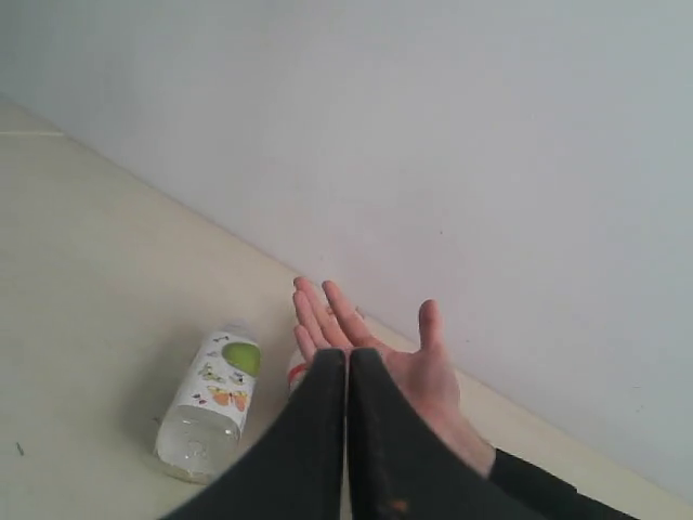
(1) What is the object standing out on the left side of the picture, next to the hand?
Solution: It is a clear bottle with a white label showing butterflies and a green shape.
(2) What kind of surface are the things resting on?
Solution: A plain, pale cream surface beside a white wall.
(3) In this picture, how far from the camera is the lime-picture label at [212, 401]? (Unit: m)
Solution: ~0.427 m
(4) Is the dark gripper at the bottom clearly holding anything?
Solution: No, it isn't clearly holding anything.
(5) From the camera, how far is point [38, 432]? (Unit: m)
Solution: ~0.422 m
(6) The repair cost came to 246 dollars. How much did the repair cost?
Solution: The repair cost 246 dollars.
